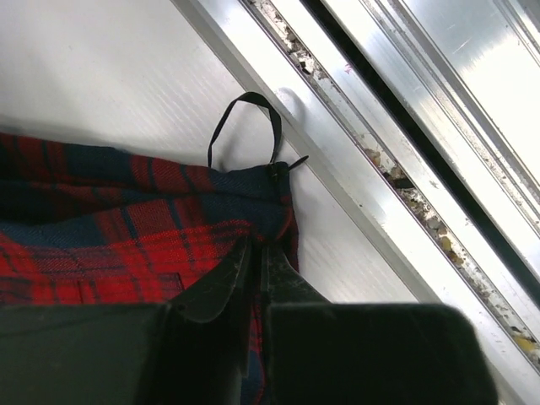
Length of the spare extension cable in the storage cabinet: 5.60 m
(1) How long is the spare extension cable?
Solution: 5.60 m
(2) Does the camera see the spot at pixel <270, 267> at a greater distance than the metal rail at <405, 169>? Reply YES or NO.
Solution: NO
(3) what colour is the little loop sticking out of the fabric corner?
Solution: Black
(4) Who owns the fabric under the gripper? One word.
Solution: Unknown
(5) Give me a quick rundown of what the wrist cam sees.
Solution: A piece of checked fabric with a thin loop at its corner lies on a pale, smooth surface, with dark gripper fingers over it at the bottom of the frame. Metal tracks run diagonally along the right side, and one groove has bits of debris in it.
